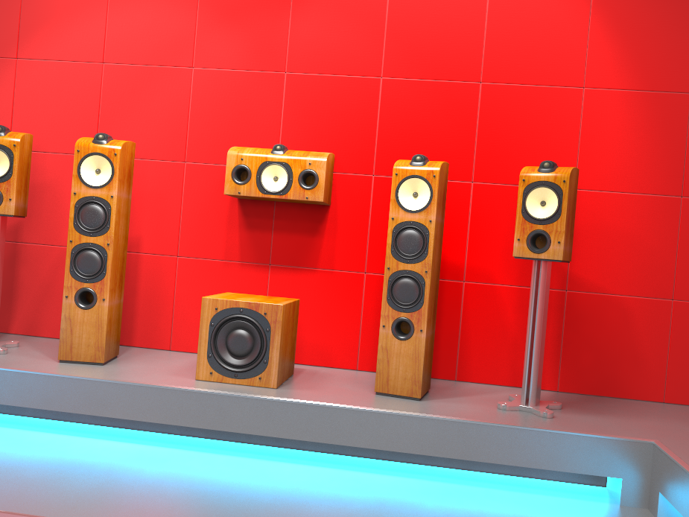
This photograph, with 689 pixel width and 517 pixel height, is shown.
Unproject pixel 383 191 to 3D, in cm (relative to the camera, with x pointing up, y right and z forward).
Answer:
(34, 20, 335)

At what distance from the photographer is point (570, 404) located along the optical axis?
2987 millimetres

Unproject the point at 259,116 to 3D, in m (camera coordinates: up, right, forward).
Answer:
(0.74, -0.44, 3.44)

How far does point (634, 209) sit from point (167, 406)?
2340mm

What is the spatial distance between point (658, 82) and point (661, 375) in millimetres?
1417

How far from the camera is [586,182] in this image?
322 centimetres

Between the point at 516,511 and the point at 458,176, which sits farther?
the point at 458,176

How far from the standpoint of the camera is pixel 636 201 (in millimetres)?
3192

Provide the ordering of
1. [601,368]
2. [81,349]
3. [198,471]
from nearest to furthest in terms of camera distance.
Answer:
[198,471] → [81,349] → [601,368]

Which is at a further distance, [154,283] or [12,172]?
[154,283]

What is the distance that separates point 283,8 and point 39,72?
1384 millimetres

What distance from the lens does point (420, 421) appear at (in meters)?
2.55

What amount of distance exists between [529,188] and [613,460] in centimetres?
111

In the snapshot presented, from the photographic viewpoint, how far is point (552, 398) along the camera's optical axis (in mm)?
3068

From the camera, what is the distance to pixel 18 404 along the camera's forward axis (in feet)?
9.09

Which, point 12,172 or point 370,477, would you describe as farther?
point 12,172

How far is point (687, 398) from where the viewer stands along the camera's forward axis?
10.4 ft

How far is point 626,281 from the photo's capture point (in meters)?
3.20

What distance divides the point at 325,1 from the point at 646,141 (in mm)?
1743

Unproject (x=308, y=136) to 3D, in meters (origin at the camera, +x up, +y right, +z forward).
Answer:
(0.63, -0.19, 3.40)

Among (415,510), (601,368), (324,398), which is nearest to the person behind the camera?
(415,510)

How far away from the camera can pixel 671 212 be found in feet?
10.4

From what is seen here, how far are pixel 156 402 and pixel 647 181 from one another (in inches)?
97.7
